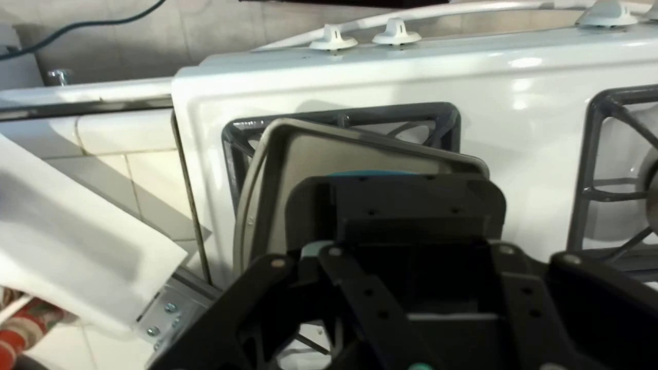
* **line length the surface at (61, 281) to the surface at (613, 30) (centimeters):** 67
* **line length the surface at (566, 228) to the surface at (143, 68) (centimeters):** 136
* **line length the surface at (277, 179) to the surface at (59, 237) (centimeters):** 24
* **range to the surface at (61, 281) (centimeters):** 42
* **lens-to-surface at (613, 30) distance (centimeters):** 41
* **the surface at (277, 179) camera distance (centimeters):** 41
